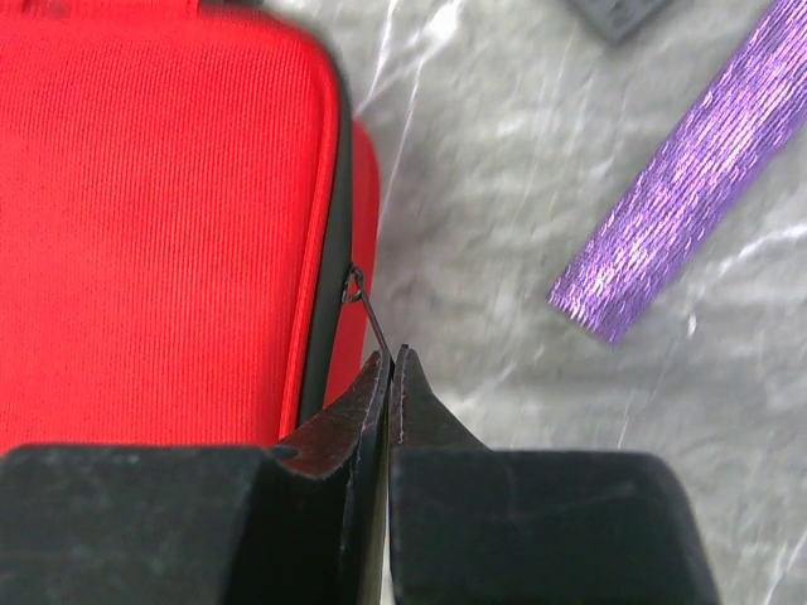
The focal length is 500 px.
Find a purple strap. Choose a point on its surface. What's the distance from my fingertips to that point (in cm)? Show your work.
Where the fingertips would meet: at (395, 361), depth ≈ 14.9 cm
Purple strap: at (749, 112), depth ≈ 19.2 cm
Ahead = object depth − fingertip depth = 19.2 − 14.9 = 4.3 cm
Right of the fingertips ≈ 13.7 cm
Down from the fingertips ≈ -9.2 cm
Distance = √(ahead² + right² + down²) = √(4.3² + 13.7² + (-9.2)²) = 17.1 cm
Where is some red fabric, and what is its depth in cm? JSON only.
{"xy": [169, 144], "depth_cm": 14.3}
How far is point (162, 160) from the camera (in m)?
0.144
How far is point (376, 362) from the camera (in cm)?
13.1
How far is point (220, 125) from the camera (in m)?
0.142
